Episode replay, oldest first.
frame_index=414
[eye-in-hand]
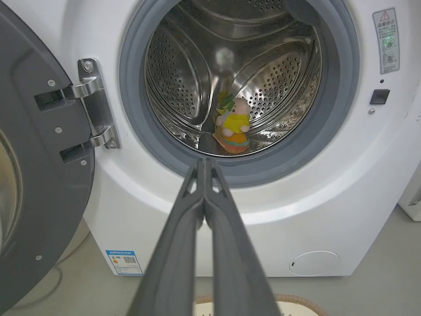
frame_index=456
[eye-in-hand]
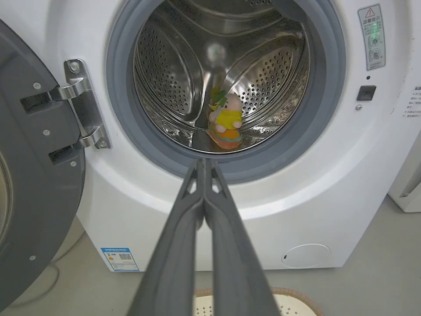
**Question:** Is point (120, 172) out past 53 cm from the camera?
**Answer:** no

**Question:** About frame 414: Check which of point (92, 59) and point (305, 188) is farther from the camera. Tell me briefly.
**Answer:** Looks like point (305, 188).

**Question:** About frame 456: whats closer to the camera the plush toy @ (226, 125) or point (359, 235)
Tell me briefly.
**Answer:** Point (359, 235) is nearer.

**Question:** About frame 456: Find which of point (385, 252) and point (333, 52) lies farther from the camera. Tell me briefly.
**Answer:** That's point (385, 252).

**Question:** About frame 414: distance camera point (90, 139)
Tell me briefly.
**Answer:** Looks like 30.9 cm.

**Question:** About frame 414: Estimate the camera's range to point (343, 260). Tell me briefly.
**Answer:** It's roughly 49.8 cm from the lens.

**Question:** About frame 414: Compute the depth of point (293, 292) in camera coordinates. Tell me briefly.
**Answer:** Close to 53.4 cm.

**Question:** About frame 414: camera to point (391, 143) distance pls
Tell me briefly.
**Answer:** Estimated at 32.3 cm.

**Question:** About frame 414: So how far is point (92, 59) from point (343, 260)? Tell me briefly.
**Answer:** Estimated: 64.3 cm.

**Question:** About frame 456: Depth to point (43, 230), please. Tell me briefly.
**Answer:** It's about 31.0 cm away.

